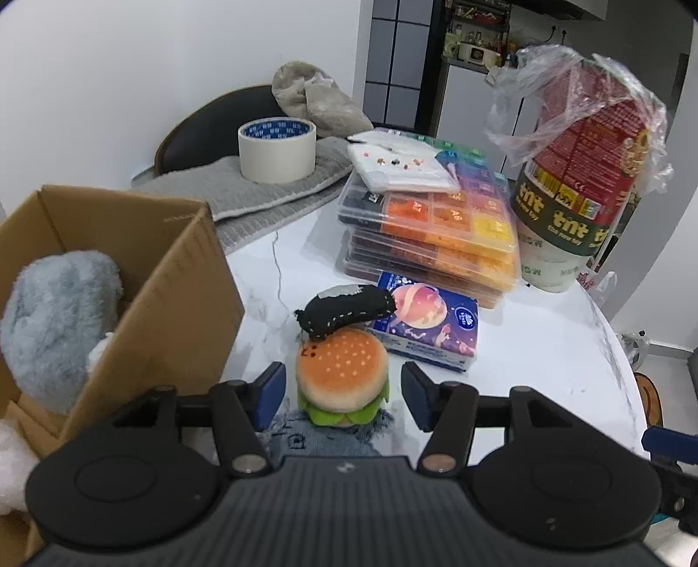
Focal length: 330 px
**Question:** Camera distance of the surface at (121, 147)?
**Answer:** It's roughly 0.549 m from the lens.

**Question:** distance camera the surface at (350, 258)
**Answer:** About 0.242 m.

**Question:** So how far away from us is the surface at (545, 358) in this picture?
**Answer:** 0.209 m, roughly.

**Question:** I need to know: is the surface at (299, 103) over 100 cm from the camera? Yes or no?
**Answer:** no

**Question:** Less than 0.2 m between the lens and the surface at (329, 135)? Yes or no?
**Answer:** no

